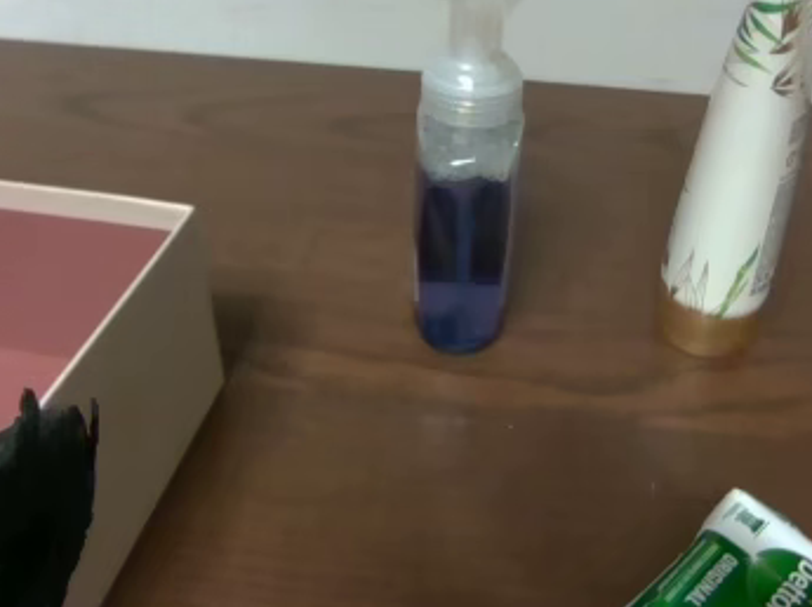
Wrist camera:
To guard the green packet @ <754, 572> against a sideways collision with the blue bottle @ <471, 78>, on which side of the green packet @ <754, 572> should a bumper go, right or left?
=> left
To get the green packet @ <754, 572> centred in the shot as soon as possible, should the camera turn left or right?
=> right
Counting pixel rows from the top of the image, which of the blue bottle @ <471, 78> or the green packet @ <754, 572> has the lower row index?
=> the blue bottle
